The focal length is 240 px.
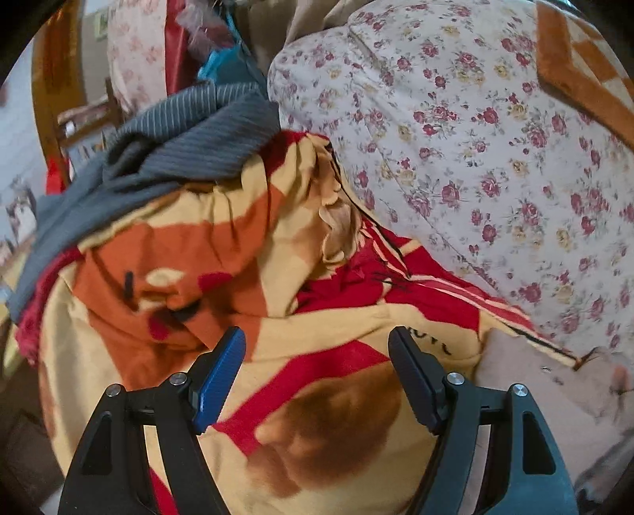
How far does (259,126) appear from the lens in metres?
0.262

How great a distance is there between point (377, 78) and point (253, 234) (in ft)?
1.100

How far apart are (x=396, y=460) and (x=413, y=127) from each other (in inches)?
15.07

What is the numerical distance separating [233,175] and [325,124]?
214 mm

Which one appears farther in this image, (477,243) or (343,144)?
(343,144)

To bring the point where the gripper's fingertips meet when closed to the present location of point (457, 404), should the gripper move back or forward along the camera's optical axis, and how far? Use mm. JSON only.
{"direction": "back", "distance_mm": 74}

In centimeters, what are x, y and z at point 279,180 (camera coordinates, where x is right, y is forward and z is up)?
(-4.6, 28.1, 10.4)

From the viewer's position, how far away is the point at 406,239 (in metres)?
0.308

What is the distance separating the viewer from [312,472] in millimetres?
117

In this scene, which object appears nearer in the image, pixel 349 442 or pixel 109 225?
pixel 349 442

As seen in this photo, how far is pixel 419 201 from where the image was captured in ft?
0.962

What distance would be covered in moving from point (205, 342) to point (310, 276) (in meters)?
0.133

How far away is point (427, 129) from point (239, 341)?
0.346 meters

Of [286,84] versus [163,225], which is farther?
[286,84]

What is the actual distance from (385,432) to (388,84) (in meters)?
0.452

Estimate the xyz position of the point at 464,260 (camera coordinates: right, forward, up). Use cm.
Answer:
(18.4, 26.6, 0.6)

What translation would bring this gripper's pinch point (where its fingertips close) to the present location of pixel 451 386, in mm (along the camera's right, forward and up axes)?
(44, -66, -5)

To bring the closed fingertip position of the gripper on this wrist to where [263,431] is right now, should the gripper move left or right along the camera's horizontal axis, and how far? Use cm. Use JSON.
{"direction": "left", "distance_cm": 4.1}

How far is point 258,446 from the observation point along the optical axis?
0.460ft

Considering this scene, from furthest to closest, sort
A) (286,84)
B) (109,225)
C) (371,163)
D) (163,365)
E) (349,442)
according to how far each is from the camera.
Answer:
(286,84)
(371,163)
(109,225)
(163,365)
(349,442)

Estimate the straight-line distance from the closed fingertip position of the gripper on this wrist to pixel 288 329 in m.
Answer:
0.107

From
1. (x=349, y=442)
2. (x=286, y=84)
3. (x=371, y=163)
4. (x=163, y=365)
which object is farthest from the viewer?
(x=286, y=84)

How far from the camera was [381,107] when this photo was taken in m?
0.314

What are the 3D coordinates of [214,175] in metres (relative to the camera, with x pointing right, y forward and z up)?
(-0.117, 0.248, 0.103)

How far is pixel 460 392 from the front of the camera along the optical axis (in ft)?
0.199

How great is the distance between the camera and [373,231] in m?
0.325

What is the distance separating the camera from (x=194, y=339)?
0.657 ft
